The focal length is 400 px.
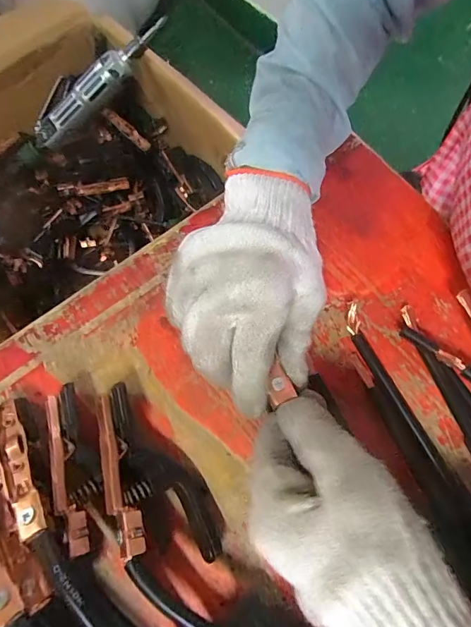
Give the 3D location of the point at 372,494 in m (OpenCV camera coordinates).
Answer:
(0.057, 0.074, 0.166)

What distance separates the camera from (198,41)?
1409mm

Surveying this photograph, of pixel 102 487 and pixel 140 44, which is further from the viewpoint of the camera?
pixel 140 44

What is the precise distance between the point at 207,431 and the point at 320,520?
0.12 m

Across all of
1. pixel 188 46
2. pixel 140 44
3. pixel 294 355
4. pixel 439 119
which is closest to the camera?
pixel 294 355

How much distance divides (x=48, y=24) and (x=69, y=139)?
0.14m

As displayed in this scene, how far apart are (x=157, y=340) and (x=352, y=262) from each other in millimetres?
158

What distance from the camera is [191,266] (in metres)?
0.23

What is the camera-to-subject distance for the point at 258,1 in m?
1.33

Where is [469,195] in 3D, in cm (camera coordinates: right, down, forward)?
(14.3, -7.3, 23.8)

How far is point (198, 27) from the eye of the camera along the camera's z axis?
1359mm

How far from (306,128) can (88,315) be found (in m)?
0.20

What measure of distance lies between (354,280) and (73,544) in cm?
24.6

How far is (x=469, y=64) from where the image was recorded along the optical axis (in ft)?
3.34

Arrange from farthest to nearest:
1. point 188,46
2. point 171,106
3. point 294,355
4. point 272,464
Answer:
point 188,46, point 171,106, point 294,355, point 272,464

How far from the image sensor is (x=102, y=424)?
264 mm

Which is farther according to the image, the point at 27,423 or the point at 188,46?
the point at 188,46

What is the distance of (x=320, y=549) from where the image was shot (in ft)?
0.54

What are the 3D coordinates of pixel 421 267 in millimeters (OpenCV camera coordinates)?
(144, -36, 303)

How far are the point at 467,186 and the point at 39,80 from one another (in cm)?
56.9

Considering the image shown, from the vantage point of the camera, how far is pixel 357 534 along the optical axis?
0.522 ft

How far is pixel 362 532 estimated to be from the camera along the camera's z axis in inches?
6.26

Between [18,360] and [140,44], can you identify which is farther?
[140,44]
